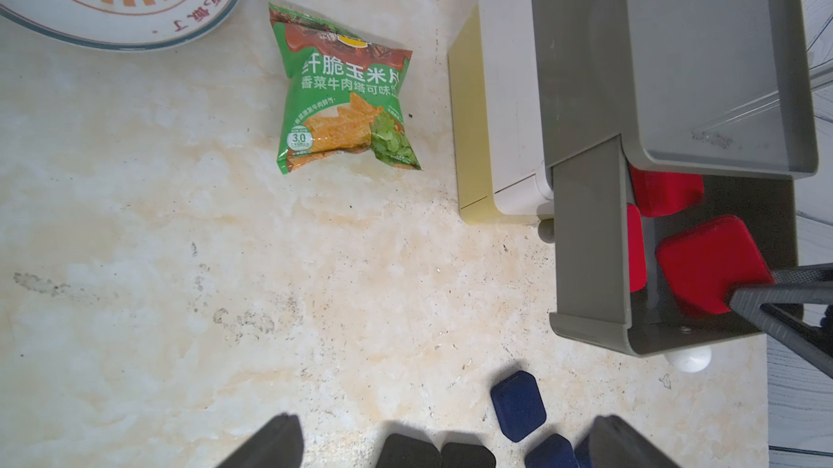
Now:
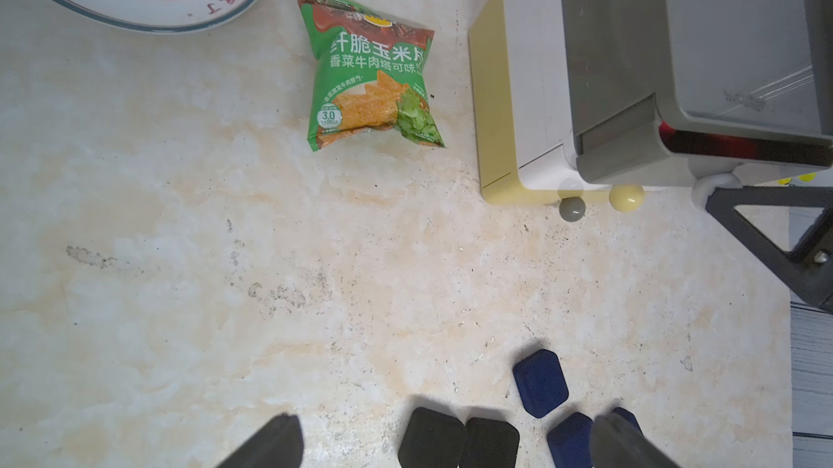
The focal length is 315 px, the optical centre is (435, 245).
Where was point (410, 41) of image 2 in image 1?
[386, 63]
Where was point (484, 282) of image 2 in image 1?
[462, 303]
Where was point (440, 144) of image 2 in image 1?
[416, 166]
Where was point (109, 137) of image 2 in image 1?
[64, 157]
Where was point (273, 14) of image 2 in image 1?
[245, 31]
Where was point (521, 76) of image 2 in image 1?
[496, 101]
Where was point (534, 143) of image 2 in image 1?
[508, 170]
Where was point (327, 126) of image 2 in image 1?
[297, 148]
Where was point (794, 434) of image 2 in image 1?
[770, 448]
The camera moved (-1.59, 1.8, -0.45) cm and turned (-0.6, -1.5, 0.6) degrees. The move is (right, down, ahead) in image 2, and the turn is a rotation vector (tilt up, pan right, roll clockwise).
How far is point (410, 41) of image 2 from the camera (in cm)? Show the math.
Same point in image 1: (386, 63)
Lens distortion: small, but non-square pixels can throw off triangulation
Estimated depth ≈ 29.2 cm
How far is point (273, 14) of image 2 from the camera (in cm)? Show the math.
Same point in image 1: (245, 31)
Lens distortion: small, but non-square pixels can throw off triangulation
Estimated depth ≈ 29.3 cm
